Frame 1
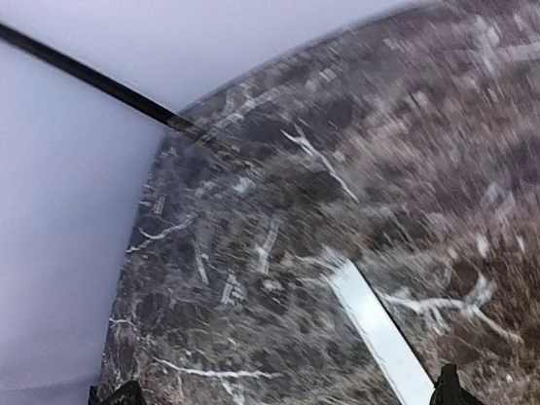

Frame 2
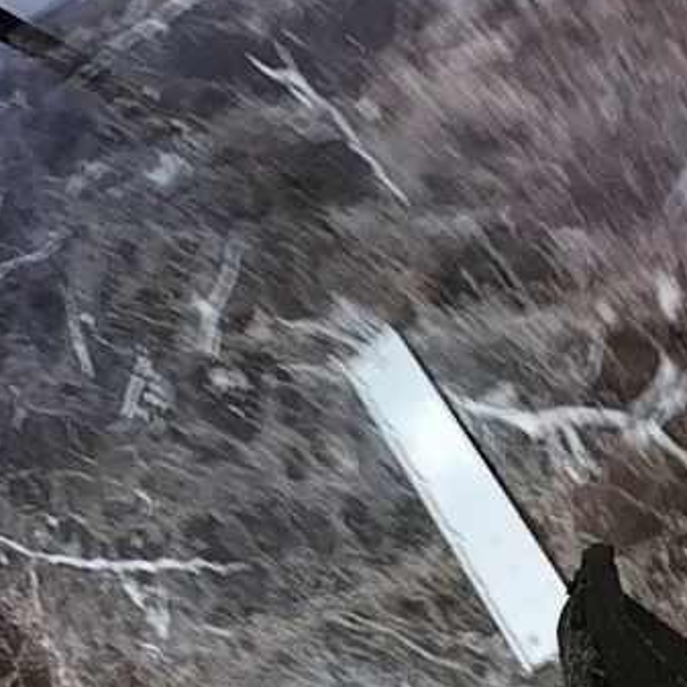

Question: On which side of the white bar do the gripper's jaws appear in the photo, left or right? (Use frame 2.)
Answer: left

